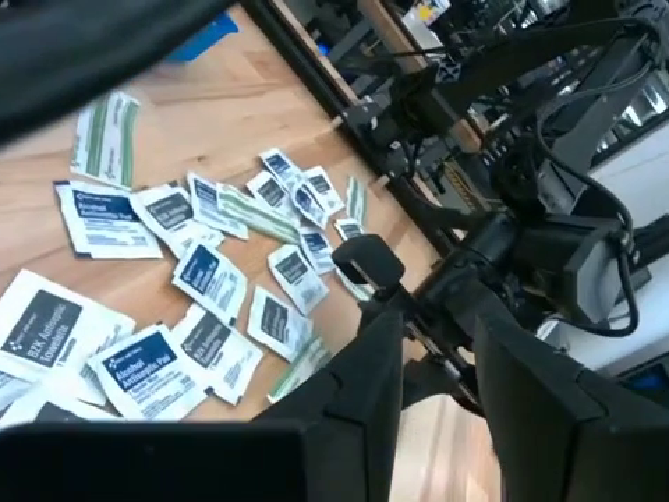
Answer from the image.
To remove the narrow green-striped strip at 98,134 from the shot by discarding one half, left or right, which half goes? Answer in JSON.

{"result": "left"}

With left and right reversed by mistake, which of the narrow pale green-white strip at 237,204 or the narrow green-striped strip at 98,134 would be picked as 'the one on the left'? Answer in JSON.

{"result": "the narrow pale green-white strip"}

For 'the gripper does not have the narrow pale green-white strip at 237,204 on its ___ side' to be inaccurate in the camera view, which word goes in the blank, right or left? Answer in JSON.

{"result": "left"}

